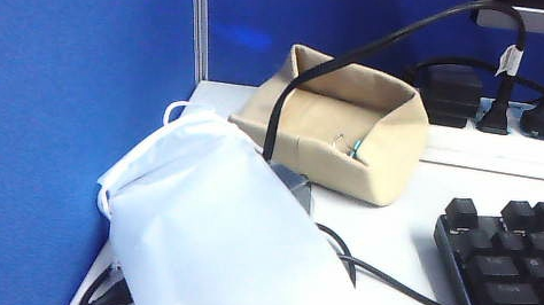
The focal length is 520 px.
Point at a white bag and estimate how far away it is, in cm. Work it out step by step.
Location: (243, 291)
Opposite edges: (134, 297), (338, 259)
Span in pixels = sqrt((338 - 134)**2 + (297 - 259)**2) = 208 px
Physical span ~ 9.6 cm
Depth = focal length * physical span / span in pixels = 520 * 9.6 / 208 = 24.0 cm
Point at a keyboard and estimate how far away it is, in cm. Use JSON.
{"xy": [529, 268], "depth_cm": 29.6}
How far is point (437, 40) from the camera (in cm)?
53.5
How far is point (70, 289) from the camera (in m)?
0.288
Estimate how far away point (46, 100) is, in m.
0.244
